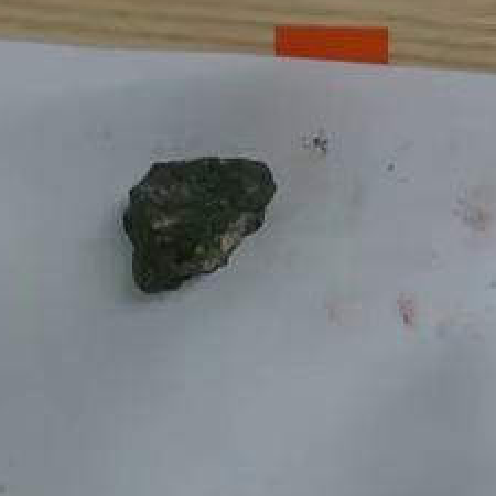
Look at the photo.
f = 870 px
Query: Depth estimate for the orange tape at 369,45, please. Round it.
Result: 16 centimeters from the camera.
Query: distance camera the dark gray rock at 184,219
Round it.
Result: Around 14 centimeters.
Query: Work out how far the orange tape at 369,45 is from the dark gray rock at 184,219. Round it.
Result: Somewhere around 5 centimeters.
